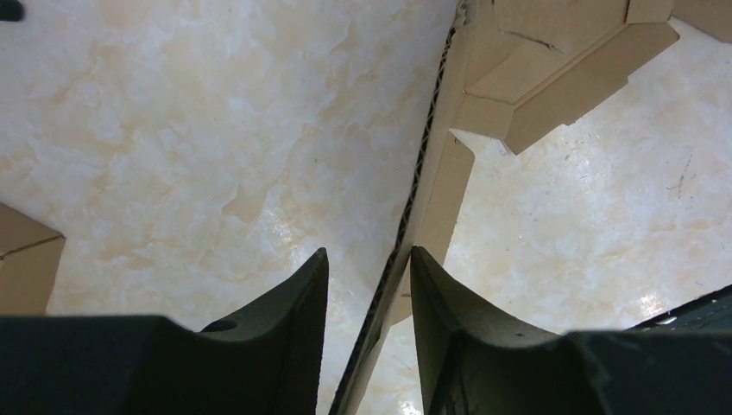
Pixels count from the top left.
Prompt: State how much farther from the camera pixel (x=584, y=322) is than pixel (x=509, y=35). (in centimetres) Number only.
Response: 4.5

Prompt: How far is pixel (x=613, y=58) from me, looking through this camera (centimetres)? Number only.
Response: 25.6

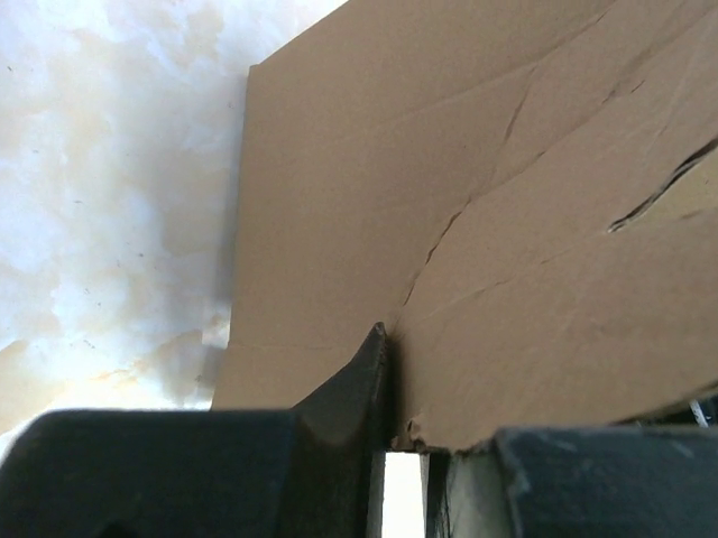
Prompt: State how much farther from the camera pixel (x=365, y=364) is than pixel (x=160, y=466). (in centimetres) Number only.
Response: 7.5

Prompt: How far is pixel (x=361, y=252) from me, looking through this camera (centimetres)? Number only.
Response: 16.8

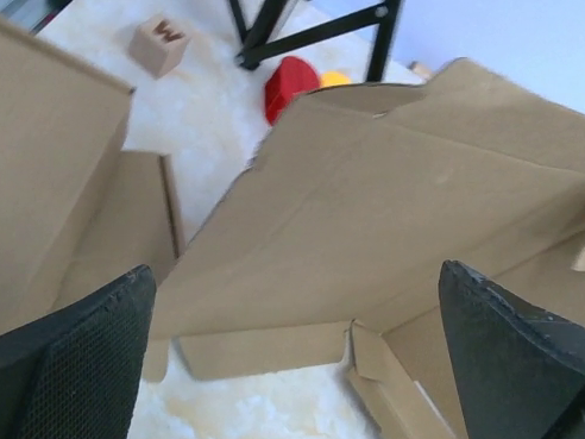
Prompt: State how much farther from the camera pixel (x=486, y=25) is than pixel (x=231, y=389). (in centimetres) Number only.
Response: 24.6

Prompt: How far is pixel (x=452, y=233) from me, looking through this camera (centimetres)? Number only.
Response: 24.0

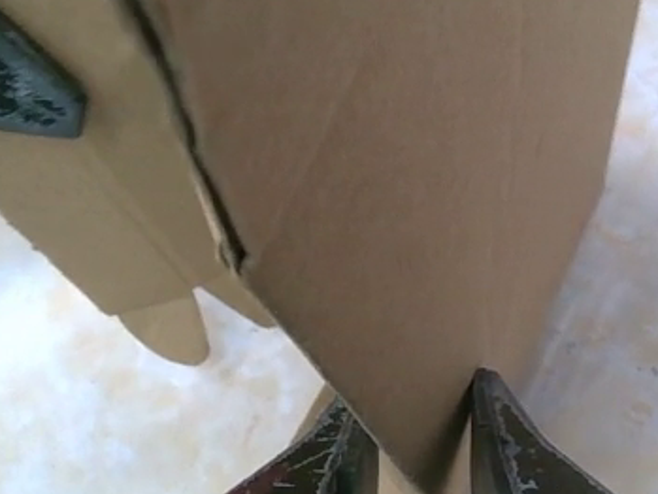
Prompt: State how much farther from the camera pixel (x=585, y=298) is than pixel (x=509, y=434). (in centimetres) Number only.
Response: 15.3

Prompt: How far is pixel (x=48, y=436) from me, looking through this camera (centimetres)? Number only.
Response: 30.8

